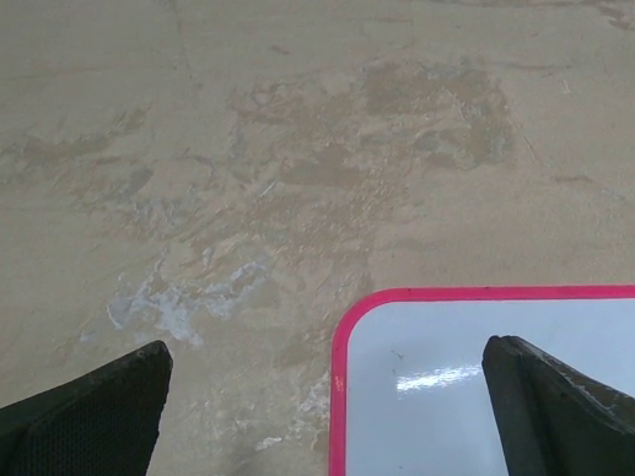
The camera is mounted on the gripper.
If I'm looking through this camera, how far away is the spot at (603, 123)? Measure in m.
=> 0.254m.
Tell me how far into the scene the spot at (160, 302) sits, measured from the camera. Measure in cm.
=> 22.0cm.
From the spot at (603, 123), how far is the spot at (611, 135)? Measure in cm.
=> 0.8cm.
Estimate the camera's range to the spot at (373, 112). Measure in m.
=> 0.272m.
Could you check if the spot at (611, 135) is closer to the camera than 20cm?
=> No.
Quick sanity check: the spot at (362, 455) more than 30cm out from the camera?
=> No.
